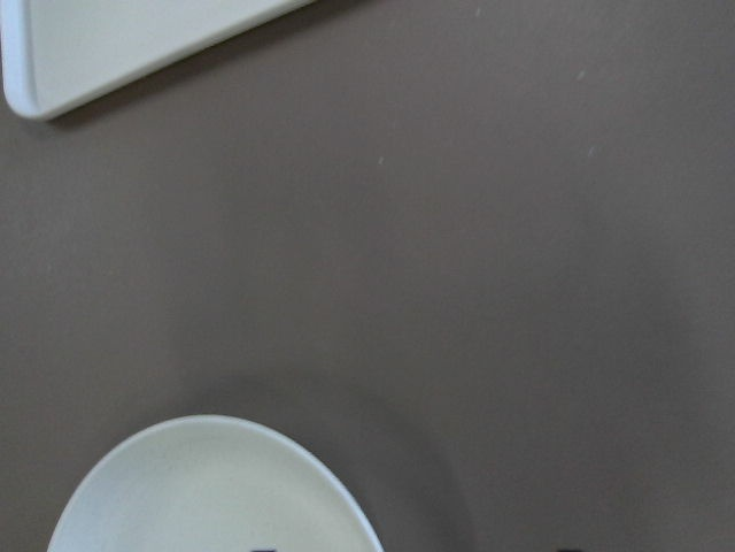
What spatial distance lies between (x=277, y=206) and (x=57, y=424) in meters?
0.189

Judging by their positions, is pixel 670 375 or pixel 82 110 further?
pixel 82 110

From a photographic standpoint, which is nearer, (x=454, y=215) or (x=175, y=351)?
(x=454, y=215)

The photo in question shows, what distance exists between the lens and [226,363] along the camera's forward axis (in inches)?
11.39

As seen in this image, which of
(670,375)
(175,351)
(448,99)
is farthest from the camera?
(175,351)

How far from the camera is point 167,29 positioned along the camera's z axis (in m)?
0.329

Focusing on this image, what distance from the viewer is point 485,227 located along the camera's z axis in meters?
0.256

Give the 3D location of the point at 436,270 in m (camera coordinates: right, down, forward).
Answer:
(0.033, -0.002, 0.260)

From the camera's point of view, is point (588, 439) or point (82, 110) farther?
point (82, 110)

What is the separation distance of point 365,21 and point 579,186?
0.148m

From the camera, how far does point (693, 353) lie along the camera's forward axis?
0.724ft

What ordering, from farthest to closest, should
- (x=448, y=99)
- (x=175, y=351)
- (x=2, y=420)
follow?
1. (x=2, y=420)
2. (x=175, y=351)
3. (x=448, y=99)

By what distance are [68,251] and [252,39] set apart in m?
0.175

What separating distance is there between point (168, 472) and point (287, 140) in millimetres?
189

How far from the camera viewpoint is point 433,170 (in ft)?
0.881

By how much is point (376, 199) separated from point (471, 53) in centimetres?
8.8

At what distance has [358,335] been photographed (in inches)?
10.55

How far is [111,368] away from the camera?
31.3 cm

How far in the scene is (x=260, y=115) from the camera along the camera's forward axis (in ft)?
1.004

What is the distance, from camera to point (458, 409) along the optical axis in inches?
9.73

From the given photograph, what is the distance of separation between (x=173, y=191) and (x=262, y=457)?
0.163 m

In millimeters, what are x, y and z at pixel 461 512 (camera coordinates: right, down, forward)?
(42, 108, 240)

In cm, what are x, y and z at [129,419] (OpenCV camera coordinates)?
(-13.7, 8.3, 30.4)
